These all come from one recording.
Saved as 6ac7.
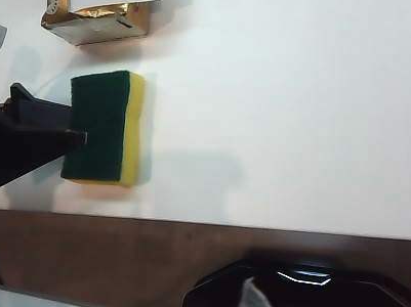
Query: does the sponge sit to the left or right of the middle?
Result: left
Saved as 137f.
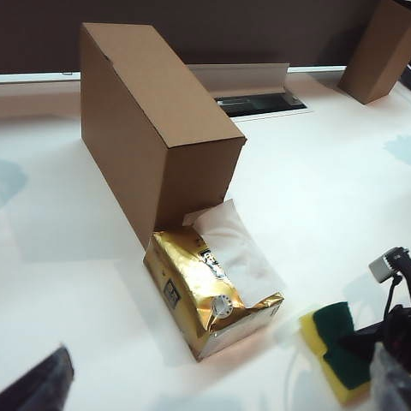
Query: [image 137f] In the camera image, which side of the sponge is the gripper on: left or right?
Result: left
